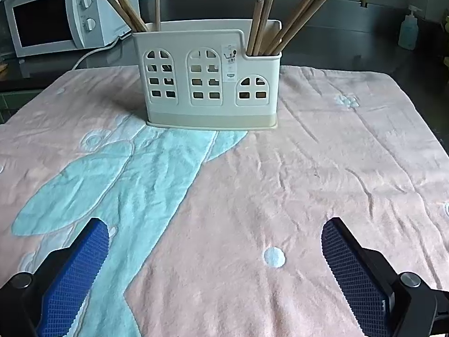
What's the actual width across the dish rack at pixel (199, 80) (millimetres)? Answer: 188 mm, roughly.
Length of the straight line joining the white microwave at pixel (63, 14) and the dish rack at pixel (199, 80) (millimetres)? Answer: The distance is about 707 mm.
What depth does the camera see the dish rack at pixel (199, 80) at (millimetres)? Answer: That's 375 mm.
